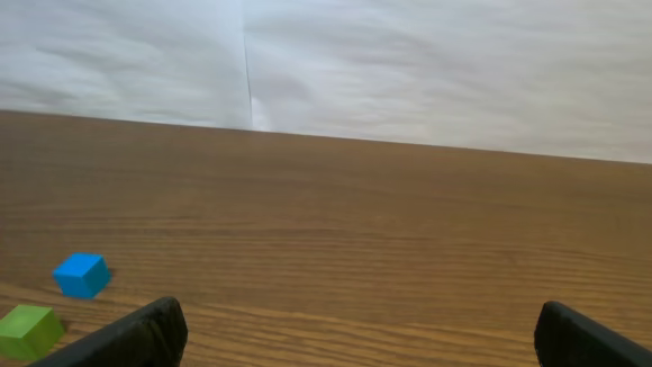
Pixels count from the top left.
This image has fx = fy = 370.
1. When the small blue cube at [81, 275] is dragged toward the photo's centre, which side of it leads, right or left?
Right
2. Where would you grab the small blue cube at [81, 275], its left or right side, to pull it in toward the middle of the image?
Right
3. Starting from the centre of the picture, which direction leads toward the green cube at [30, 328], right or left?
Left
4. Suppose the arm on whichever side of the frame is closer handles the green cube at [30, 328]. Is that the right-side arm?
No
